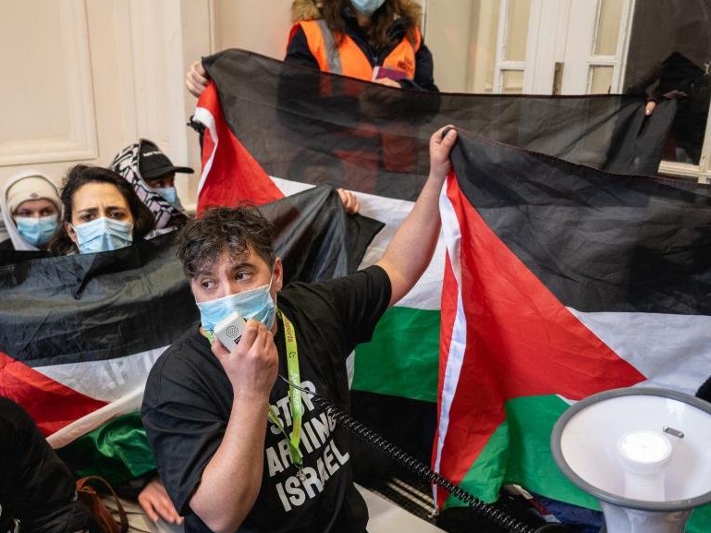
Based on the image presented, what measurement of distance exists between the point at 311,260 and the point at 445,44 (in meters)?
1.53

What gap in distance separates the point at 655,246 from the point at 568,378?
1.06 feet

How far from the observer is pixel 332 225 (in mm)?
1916

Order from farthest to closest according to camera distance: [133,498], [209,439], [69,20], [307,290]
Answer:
[69,20], [133,498], [307,290], [209,439]

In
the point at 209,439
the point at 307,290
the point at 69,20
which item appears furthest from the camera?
the point at 69,20

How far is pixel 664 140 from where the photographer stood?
1.91 metres

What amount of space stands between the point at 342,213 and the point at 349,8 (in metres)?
0.98

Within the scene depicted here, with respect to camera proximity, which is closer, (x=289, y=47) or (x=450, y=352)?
(x=450, y=352)

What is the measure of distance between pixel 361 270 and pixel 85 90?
6.00 feet

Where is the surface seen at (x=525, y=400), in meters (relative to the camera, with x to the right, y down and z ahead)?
(0.38, 0.30, 1.70)

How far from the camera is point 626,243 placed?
154 cm

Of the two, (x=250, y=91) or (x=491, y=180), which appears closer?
(x=491, y=180)

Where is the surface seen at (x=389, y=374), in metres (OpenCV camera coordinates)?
(0.09, 0.29, 2.03)

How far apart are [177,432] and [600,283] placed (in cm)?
89

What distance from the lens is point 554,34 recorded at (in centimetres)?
270

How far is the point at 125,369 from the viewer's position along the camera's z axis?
183cm

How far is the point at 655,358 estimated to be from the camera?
1.56 meters

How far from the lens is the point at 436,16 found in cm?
311

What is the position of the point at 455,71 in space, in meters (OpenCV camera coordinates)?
(0.39, -0.77, 3.08)

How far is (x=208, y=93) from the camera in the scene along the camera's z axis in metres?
2.18

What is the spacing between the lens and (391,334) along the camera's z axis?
201 centimetres

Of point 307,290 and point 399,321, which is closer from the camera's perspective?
point 307,290

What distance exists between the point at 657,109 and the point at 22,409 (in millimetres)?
1632
